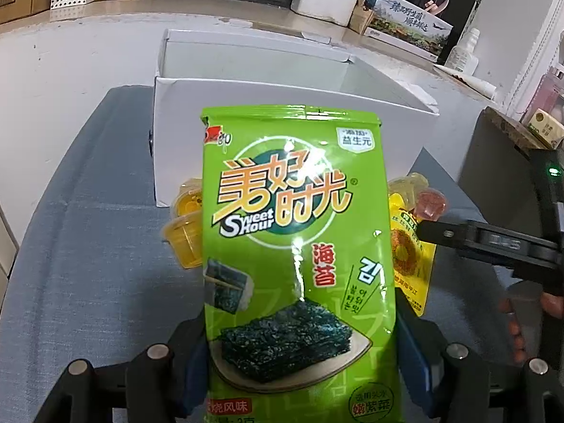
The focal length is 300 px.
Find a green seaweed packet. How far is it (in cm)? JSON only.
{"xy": [296, 239], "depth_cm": 9.8}
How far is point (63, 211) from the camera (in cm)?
19.9
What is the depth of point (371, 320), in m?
0.10
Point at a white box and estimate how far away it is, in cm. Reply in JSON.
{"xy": [243, 66], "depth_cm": 36.5}
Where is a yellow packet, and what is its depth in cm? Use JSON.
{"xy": [411, 255], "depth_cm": 27.3}
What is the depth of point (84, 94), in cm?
37.6
